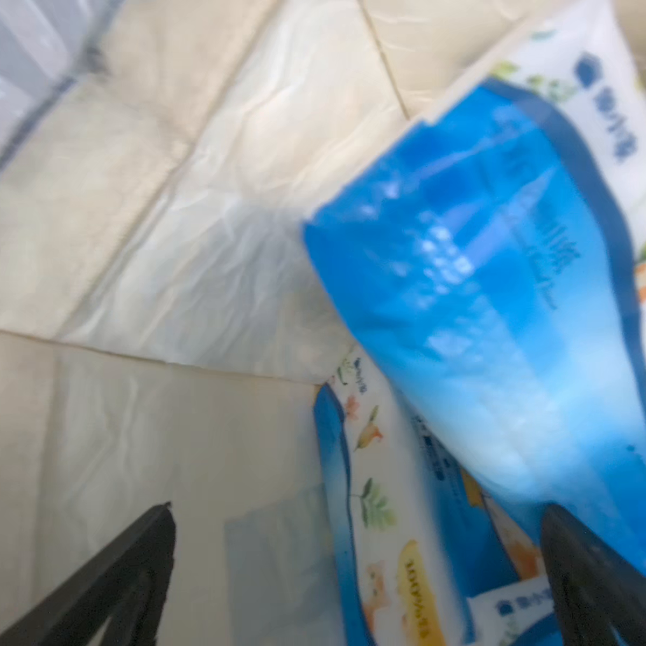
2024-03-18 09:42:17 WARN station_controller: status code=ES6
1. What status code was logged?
Status code ES6
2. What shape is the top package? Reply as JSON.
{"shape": "roughly rectangular"}
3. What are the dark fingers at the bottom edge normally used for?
They are used to grasp and hold objects.
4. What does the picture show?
Shiny blue and white printed plastic packages lie against pale, creased surfaces, with dark gripper fingers at the bottom edge.
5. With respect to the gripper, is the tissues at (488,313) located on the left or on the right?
I'd say right.
